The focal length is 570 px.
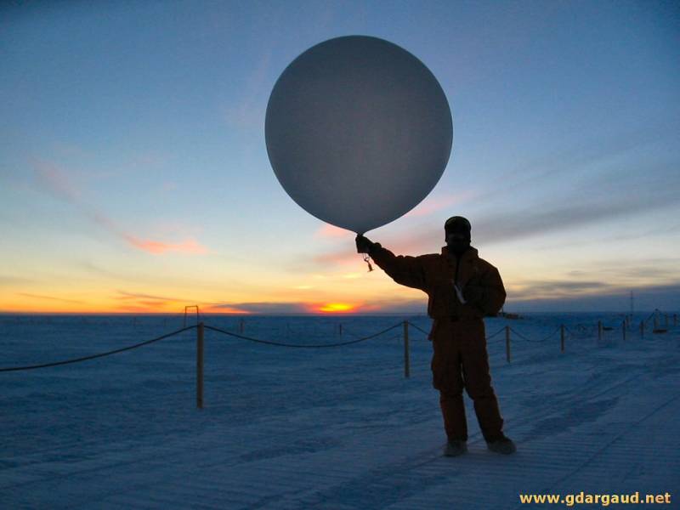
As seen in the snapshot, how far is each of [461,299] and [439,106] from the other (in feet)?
4.64

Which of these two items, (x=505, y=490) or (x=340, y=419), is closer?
(x=505, y=490)

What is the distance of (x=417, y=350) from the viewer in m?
19.0

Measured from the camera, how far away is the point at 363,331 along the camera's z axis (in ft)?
132

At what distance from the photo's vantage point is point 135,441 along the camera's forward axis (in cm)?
490

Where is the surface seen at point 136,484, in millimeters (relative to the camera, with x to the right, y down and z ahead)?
(-1269, 1434, 3531)

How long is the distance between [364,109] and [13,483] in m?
3.36

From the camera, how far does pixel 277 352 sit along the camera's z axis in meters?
17.3

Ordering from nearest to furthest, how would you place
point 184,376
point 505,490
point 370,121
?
point 505,490, point 370,121, point 184,376

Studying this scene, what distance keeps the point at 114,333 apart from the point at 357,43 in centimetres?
3005

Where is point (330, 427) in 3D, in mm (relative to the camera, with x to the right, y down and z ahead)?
(-94, 1656, 5449)

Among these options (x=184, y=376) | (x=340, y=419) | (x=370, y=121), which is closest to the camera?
(x=370, y=121)

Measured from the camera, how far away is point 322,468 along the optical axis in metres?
3.85

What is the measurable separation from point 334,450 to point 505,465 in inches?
51.9

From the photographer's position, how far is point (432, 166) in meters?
4.14

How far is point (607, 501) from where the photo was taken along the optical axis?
307cm

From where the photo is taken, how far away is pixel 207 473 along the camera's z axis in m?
3.77

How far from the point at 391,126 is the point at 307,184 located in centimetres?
73

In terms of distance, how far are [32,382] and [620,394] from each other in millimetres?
8922

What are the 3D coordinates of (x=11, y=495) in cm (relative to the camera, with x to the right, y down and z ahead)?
(-194, 142, 335)

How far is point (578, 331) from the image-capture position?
105 feet

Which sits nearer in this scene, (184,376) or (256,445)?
(256,445)
